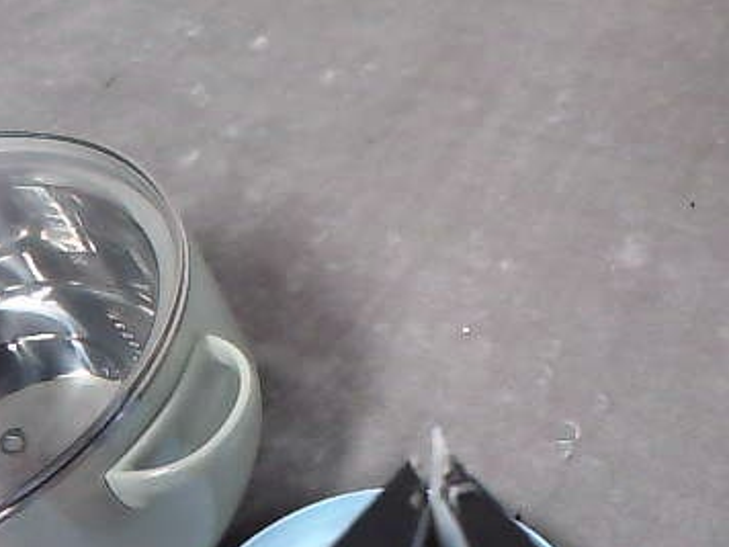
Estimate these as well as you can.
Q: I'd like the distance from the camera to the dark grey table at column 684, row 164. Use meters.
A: Approximately 0.577 m
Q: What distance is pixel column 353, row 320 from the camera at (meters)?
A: Approximately 0.537 m
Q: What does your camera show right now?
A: A pale pot with a shiny metal interior and a looped handle sits at the left on a greyish surface, with part of a light blue round object beneath the dark gripper tips at the bottom.
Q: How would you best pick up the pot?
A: Grip it by its side handles.
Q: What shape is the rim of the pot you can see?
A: Round
